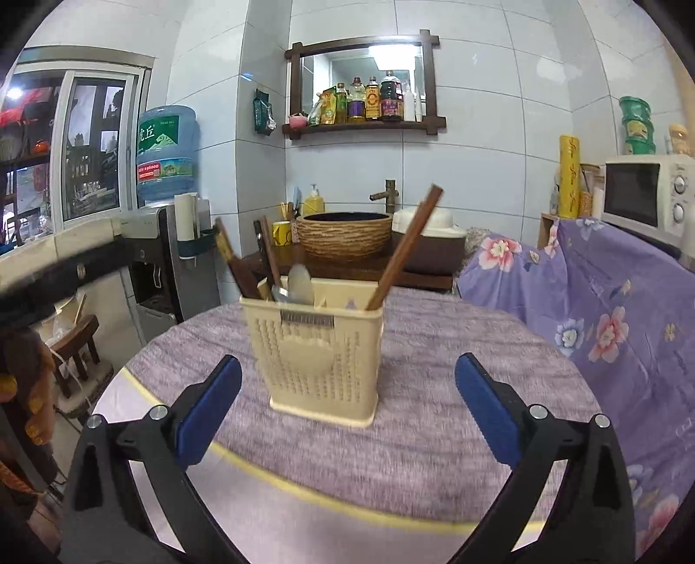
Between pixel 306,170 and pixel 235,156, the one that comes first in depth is pixel 235,156.
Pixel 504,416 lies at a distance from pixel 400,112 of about 1.18 m.
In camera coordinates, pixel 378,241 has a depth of 0.91 m.
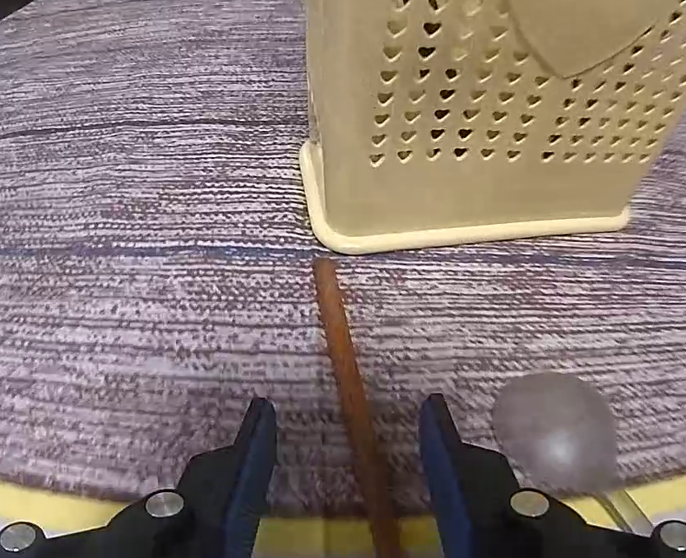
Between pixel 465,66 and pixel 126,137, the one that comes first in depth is pixel 465,66.
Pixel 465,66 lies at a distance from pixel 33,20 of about 0.36 m.
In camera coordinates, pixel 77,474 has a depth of 0.12 m.
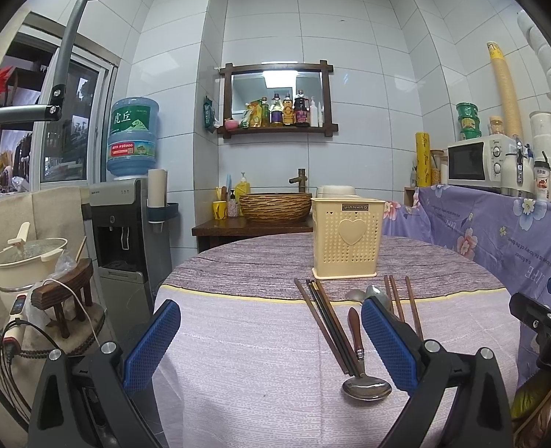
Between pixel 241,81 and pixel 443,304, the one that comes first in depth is pixel 443,304.
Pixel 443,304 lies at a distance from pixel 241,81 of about 1.65 m.
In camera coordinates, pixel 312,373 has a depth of 0.19 m.
